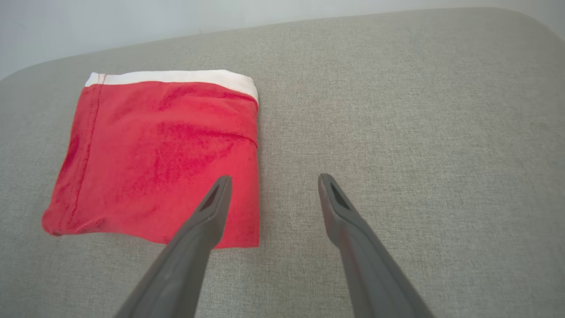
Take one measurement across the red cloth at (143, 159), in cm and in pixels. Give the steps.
True size: about 16.1 cm
Opposite edges: (65, 159), (256, 159)
Size in the image = 256 - 65 = 191 px
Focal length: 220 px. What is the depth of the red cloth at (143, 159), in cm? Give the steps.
Depth = focal length * true size / size in the image = 220 * 16.1 / 191 = 18.5 cm
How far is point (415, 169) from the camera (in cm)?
18.2
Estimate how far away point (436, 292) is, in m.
0.146
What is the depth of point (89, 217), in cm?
15.4
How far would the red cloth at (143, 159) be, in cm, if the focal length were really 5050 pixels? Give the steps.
Depth = focal length * true size / size in the image = 5050 * 16.1 / 191 = 425.7 cm
